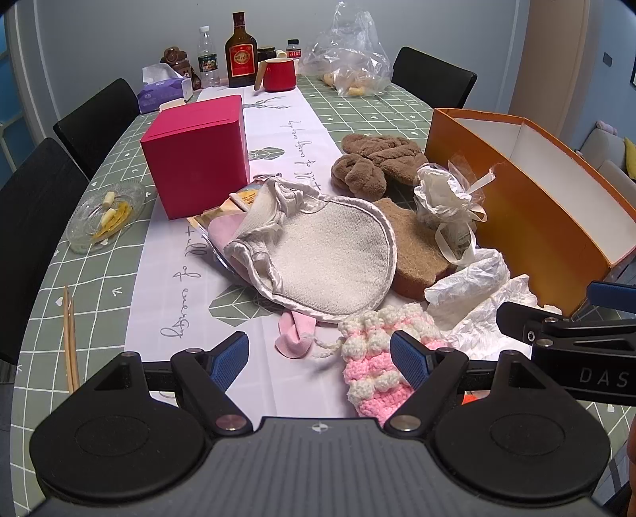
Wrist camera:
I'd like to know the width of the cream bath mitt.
about 0.150 metres

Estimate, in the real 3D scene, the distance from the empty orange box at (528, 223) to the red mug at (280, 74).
about 0.703 metres

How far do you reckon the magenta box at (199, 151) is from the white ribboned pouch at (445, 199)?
about 0.260 metres

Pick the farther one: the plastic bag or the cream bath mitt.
the plastic bag

